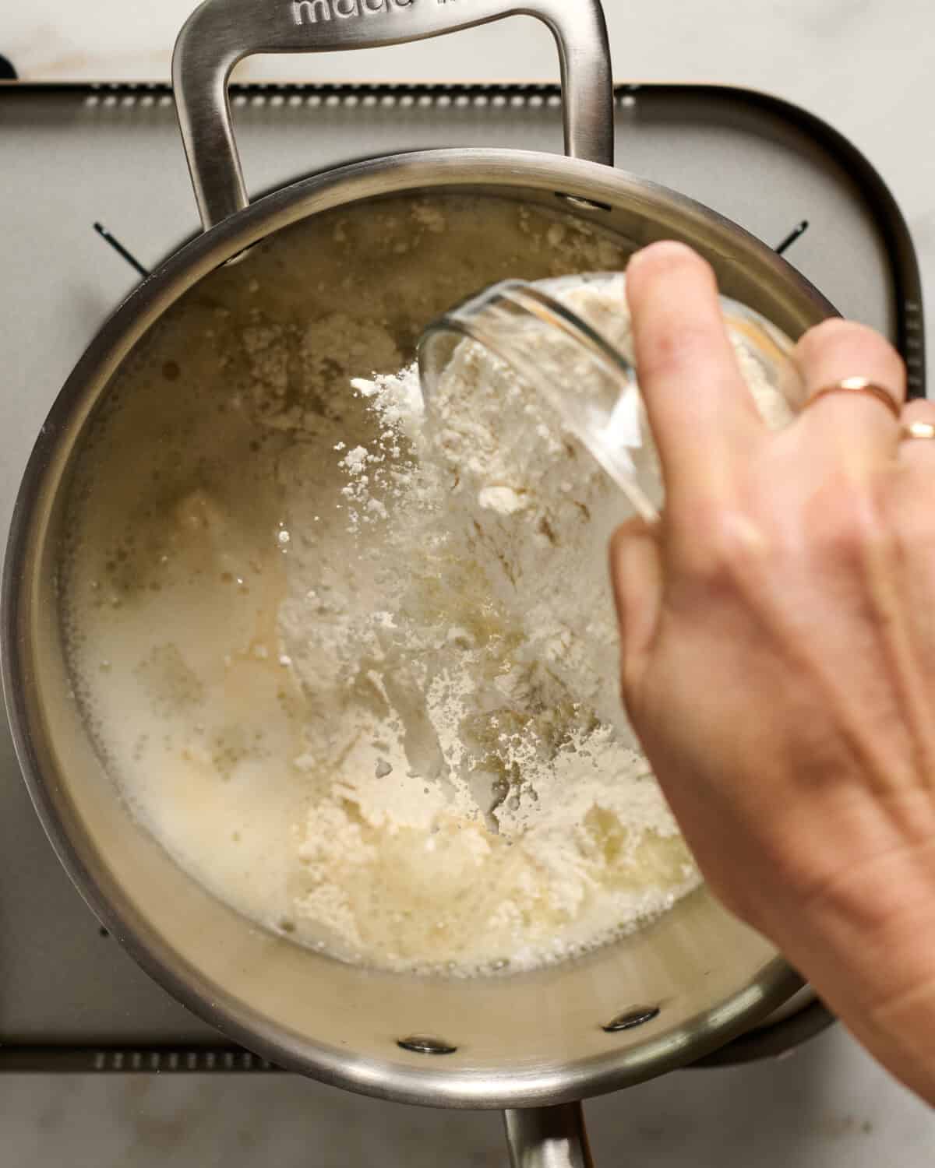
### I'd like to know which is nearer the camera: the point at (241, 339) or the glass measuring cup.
The glass measuring cup

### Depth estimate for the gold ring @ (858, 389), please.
13.1 inches

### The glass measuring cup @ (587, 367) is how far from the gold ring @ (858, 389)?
2.4 inches

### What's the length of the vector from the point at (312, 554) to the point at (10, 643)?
3.7 inches

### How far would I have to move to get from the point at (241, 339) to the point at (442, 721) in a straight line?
5.1 inches

